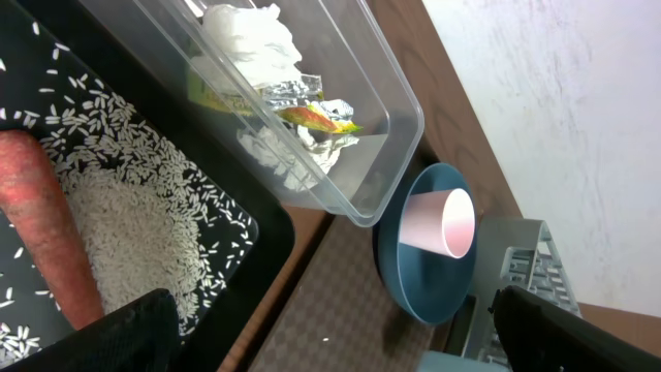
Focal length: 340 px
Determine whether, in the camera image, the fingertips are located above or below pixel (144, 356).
Above
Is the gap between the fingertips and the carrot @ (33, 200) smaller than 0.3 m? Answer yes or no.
Yes
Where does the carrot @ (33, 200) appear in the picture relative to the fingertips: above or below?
Above
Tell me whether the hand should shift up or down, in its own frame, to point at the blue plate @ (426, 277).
Down
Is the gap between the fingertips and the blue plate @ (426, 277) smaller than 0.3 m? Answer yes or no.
No
